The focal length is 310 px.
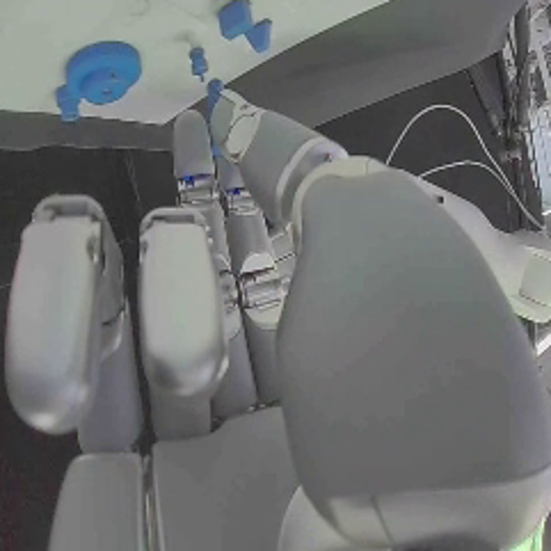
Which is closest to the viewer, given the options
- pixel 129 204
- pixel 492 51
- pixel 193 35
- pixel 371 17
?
pixel 193 35

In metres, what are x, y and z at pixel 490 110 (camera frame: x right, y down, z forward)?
(0.496, -0.295, 0.555)

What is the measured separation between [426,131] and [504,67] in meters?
0.258

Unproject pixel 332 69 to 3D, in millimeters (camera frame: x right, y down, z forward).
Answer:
(76, -227, 380)

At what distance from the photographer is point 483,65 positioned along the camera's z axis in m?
0.542

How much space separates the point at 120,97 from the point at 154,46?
44mm

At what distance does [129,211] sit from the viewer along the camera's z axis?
0.911 metres

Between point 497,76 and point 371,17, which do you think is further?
point 497,76

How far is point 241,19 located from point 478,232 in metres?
0.314

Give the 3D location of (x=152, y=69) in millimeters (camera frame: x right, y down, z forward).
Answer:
(-115, -143, 240)

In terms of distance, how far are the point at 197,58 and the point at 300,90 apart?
0.827 feet

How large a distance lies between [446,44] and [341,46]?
0.688 ft

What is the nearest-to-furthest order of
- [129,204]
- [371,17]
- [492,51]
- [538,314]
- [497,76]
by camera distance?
[371,17] < [538,314] < [492,51] < [497,76] < [129,204]

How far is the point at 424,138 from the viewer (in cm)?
60.7

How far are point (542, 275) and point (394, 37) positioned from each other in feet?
1.152

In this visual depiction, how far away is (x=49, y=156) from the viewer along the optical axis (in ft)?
2.191

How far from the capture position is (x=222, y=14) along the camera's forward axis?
181 millimetres

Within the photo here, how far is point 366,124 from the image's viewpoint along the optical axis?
2.067 ft

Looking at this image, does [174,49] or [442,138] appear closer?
[174,49]

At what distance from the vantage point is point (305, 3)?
8.10 inches

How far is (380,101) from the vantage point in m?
0.612

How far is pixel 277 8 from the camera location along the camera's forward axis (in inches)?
7.95

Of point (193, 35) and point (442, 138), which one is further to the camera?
point (442, 138)
